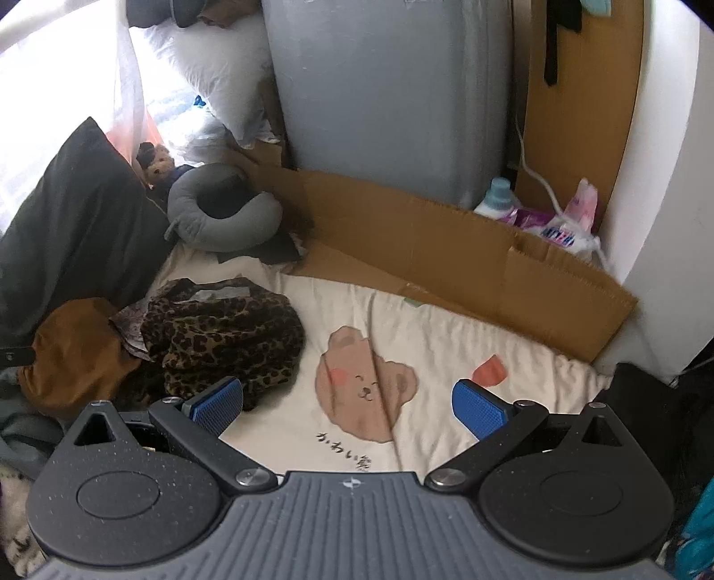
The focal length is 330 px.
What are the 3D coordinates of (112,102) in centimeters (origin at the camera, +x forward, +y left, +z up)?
(54.5, 60.7, 50.2)

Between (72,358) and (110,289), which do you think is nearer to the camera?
(72,358)

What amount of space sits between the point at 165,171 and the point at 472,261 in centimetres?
78.5

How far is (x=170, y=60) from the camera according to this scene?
567 millimetres

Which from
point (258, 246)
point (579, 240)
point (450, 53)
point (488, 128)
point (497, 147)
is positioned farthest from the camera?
point (258, 246)

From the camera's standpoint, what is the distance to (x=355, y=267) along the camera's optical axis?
0.80 metres

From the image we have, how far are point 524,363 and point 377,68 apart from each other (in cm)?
59.7

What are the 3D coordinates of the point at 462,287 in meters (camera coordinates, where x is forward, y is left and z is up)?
(0.646, -0.213, 0.034)

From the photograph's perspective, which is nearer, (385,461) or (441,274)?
(385,461)

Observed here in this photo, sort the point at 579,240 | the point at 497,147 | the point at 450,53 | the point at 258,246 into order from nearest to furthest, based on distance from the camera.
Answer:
1. the point at 450,53
2. the point at 579,240
3. the point at 497,147
4. the point at 258,246

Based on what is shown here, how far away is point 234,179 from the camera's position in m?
0.81

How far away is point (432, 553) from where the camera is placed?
0.126 feet

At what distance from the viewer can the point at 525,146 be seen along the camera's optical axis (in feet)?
2.09

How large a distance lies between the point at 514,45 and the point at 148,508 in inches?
36.32

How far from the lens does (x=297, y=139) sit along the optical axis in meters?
0.71

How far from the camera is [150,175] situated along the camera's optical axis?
704 mm

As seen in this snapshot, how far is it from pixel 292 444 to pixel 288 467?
0.04 m

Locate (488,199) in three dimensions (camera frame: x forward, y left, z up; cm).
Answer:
(59.1, -25.8, 20.4)

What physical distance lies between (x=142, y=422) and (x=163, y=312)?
55.1 centimetres

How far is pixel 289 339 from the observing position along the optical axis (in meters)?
0.62

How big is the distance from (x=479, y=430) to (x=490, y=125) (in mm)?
648

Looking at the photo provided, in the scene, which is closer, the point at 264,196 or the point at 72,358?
the point at 72,358

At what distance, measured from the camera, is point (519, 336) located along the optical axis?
1.985 ft
